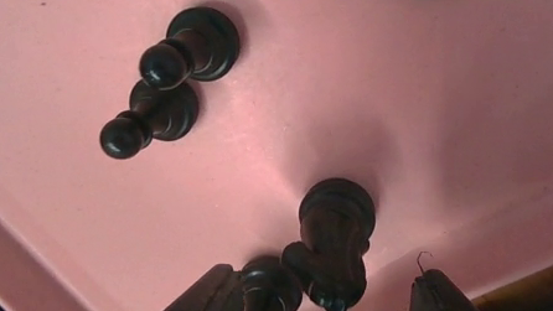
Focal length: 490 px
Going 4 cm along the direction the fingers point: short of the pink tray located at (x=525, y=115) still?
no
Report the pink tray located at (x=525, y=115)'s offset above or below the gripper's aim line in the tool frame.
up by 3.0 cm
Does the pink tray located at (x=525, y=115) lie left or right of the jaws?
right
